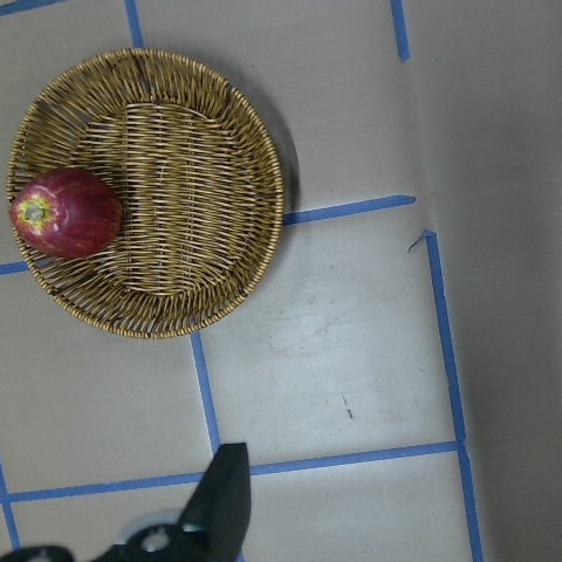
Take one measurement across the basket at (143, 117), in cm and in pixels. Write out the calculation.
Physical size ≈ 24.9 cm
Edge pixels: (145, 49), (145, 337)
Size in pixels = 337 − 49 = 288 px
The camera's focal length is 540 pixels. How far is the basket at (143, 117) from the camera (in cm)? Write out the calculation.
Depth = focal length × physical size / size in pixels = 540 × 24.9 / 288 = 46.7 cm
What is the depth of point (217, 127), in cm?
49.5
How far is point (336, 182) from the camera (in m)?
0.499
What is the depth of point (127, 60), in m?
0.466
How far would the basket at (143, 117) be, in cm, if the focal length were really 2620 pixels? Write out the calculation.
Depth = focal length × physical size / size in pixels = 2620 × 24.9 / 288 = 226.5 cm
